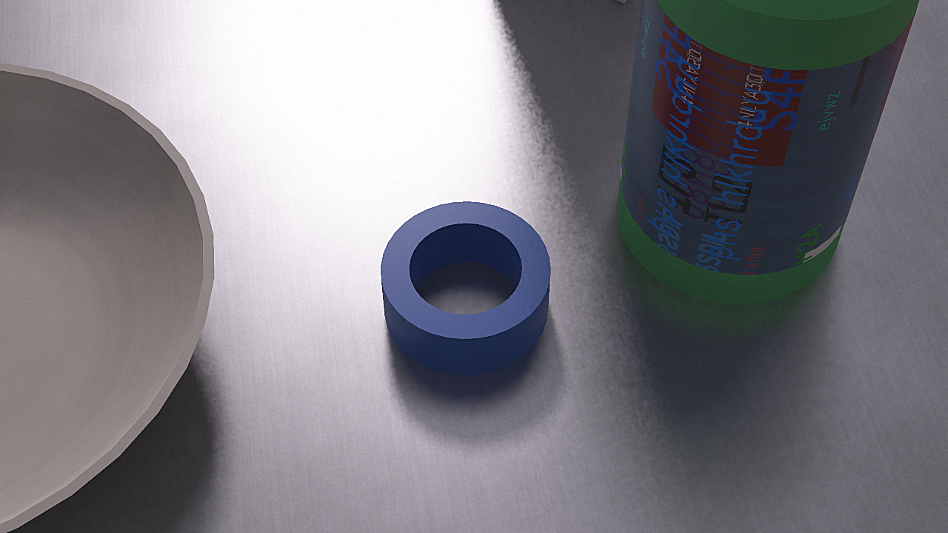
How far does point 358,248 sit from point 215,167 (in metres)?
0.057

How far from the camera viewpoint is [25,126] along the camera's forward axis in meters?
0.436

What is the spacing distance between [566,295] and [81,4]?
20.5 centimetres

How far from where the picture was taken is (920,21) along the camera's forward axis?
1.607 feet

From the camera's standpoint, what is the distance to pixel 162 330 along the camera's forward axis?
0.395m

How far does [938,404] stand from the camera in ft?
1.315

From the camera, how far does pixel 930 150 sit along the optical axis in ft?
1.496

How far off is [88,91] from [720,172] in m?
0.189

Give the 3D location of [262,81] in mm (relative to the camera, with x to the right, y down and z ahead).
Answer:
(-70, -61, 475)

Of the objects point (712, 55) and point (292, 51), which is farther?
point (292, 51)

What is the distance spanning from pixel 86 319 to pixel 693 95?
0.185 metres

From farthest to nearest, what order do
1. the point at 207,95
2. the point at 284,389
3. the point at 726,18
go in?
the point at 207,95 → the point at 284,389 → the point at 726,18

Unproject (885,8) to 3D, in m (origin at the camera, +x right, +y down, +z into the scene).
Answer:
(0.095, -0.060, 0.332)

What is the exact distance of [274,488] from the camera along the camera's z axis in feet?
1.267

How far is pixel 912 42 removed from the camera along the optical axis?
48.4 centimetres

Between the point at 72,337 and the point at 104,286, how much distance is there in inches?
0.72

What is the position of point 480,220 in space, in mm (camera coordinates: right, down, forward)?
(2, -13, 416)

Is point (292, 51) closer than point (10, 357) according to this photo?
No

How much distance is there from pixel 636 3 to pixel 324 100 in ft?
0.376

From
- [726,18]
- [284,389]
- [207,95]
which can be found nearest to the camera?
[726,18]

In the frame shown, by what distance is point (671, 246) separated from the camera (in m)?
0.411

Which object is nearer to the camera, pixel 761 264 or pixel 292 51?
pixel 761 264

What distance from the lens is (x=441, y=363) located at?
40.4cm
